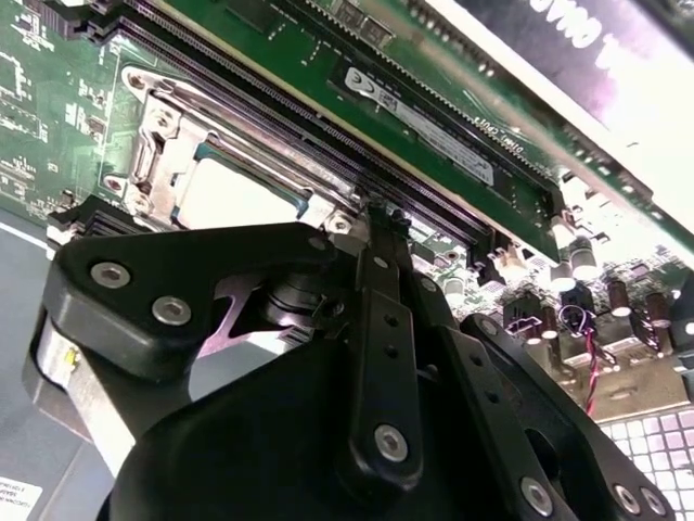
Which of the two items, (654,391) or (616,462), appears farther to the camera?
(654,391)

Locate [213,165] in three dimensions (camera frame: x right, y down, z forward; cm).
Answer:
(-4.5, -3.2, 14.7)

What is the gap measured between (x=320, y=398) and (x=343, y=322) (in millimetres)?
26

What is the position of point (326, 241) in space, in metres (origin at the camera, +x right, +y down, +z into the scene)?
(-0.005, -0.005, 0.119)

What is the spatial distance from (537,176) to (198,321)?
109mm

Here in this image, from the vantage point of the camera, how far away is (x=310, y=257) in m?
0.107

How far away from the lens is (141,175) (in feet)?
0.526

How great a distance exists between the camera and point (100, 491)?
0.586ft

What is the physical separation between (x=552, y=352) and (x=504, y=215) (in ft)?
0.340

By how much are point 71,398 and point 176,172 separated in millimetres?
97

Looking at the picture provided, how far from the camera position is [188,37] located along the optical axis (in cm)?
11.7

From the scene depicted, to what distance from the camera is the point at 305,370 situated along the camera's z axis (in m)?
0.077

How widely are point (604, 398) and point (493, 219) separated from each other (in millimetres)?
117

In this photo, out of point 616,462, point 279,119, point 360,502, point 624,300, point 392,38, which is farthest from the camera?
point 624,300

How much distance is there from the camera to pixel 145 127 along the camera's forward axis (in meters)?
0.144

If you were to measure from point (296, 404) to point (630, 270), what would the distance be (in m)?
0.142

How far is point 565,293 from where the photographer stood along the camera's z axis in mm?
168

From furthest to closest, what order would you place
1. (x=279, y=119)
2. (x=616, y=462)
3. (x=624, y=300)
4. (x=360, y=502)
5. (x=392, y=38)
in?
(x=624, y=300) → (x=279, y=119) → (x=392, y=38) → (x=616, y=462) → (x=360, y=502)

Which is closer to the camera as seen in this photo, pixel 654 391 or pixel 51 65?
pixel 51 65

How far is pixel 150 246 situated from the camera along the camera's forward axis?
0.273ft

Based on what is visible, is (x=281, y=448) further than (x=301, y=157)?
No

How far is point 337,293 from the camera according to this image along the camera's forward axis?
0.110 meters

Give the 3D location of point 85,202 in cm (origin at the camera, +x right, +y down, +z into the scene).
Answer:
(-11.1, -2.4, 18.2)
